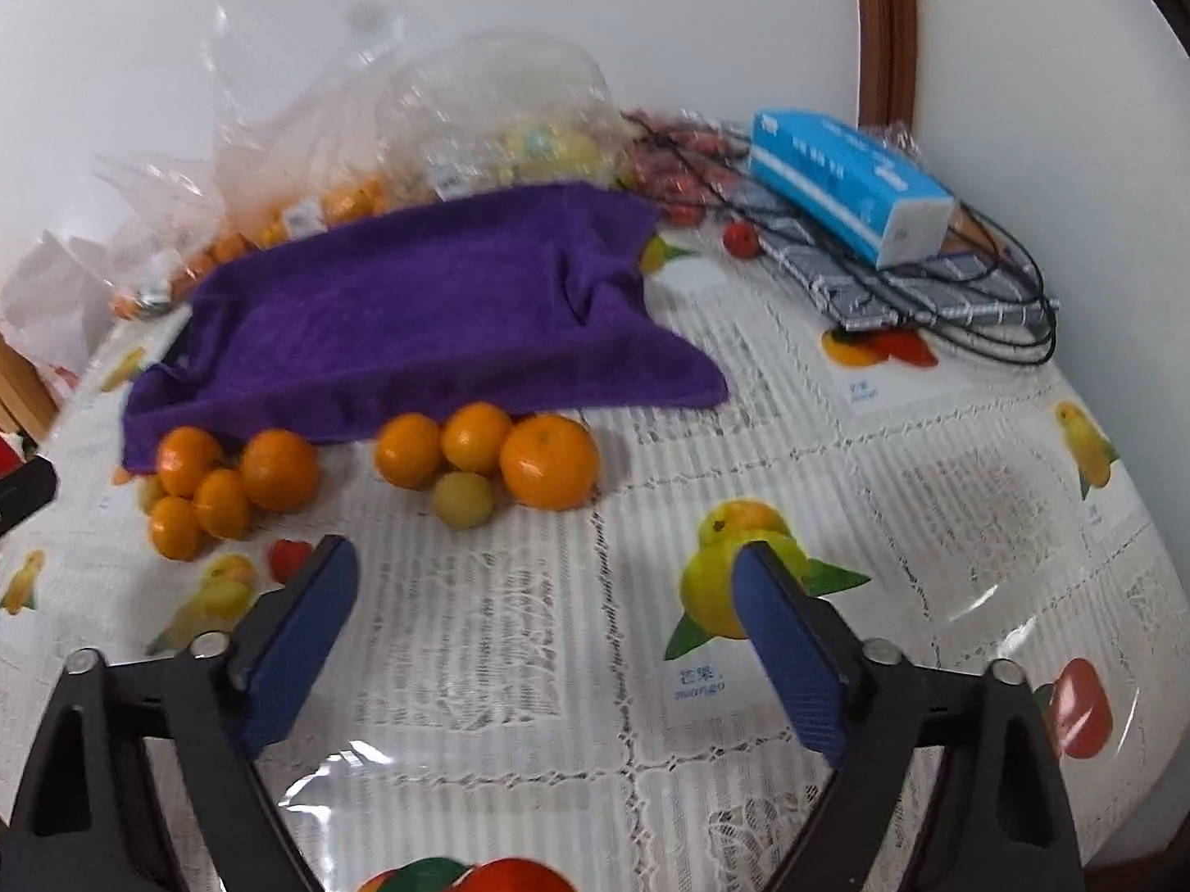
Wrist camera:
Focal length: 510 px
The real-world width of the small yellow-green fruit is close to 2.8 cm.
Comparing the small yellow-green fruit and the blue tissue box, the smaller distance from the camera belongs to the small yellow-green fruit.
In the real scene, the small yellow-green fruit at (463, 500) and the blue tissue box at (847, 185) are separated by 31.2 cm, point to point.
